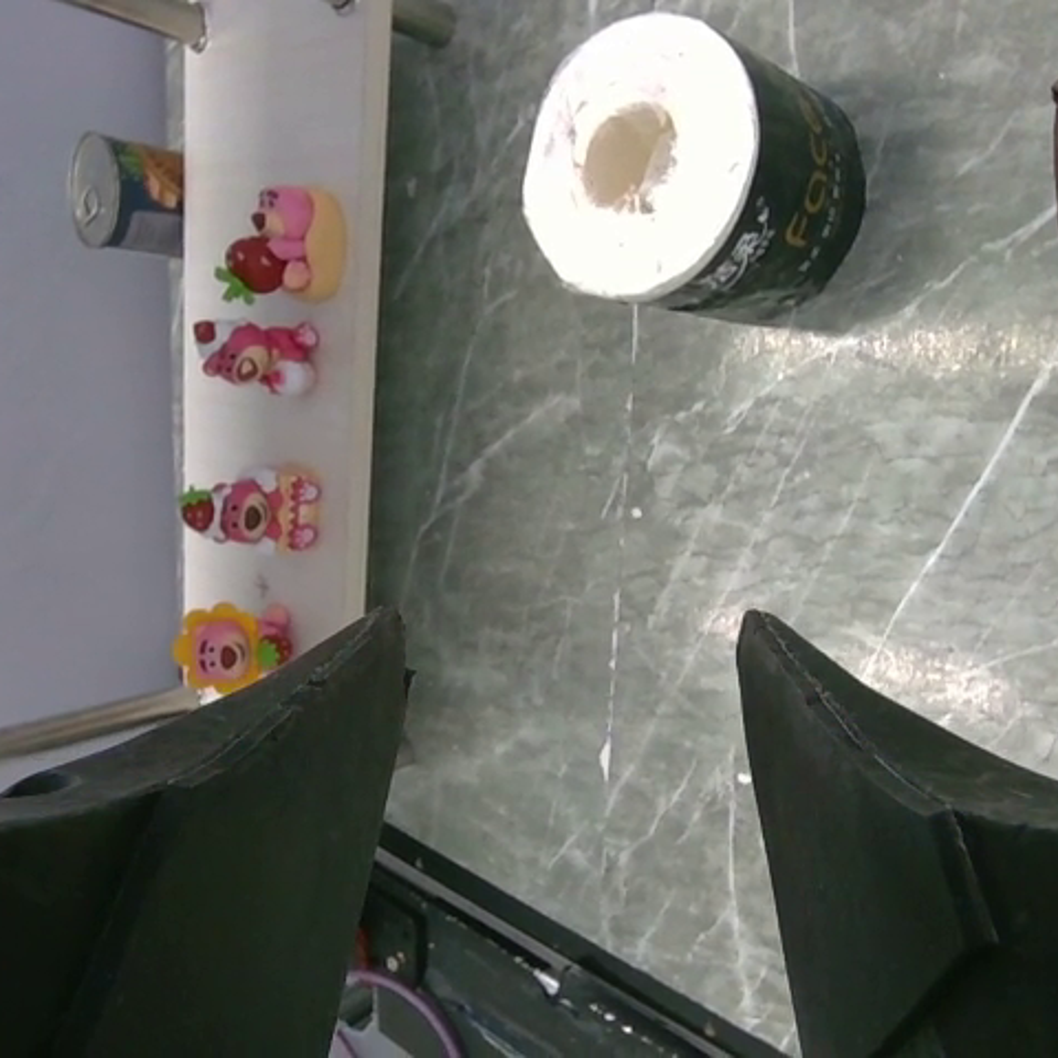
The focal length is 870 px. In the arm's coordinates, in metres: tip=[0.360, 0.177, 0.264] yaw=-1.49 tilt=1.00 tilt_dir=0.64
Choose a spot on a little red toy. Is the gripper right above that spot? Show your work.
Little red toy: pixel (247, 353)
Where the gripper would land: (1002, 530)
Error right in the image ~ -0.361 m
Error up in the image ~ 0.085 m
Image right, in the arm's axes = (cos(yaw), sin(yaw)) = (cos(-1.49), sin(-1.49)) = (0.081, -0.997)
Image up, in the arm's axes = (-sin(yaw), cos(yaw)) = (0.997, 0.081)
Move = error right * image right + error up * image up = -0.361 * (0.081, -0.997) + 0.085 * (0.997, 0.081) = (0.056, 0.367) m
Target = tip + move = (0.360, 0.177) + (0.056, 0.367) = (0.416, 0.544) m
Length of the move = sqrt(0.056**2 + 0.367**2) = 0.371 m
Lined up (within 0.02 m)? 0.371 >= 0.02, so no
